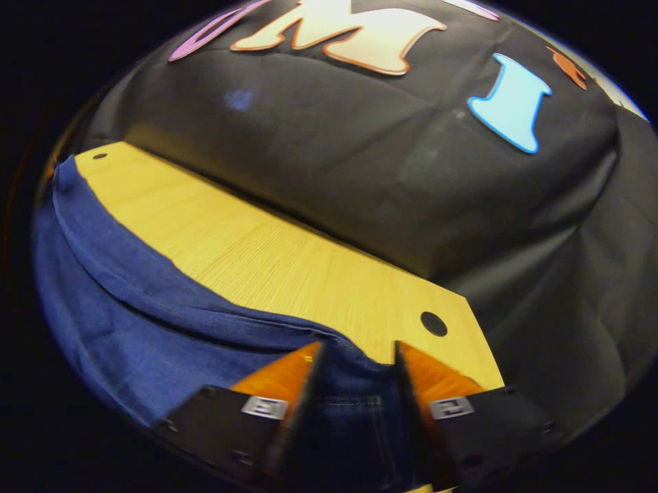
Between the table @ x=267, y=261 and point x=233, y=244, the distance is 54 mm.
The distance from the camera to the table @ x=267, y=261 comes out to 273 mm.
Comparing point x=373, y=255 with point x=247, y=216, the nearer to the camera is point x=247, y=216.
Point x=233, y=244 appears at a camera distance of 270 mm.
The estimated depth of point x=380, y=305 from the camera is 290 mm.
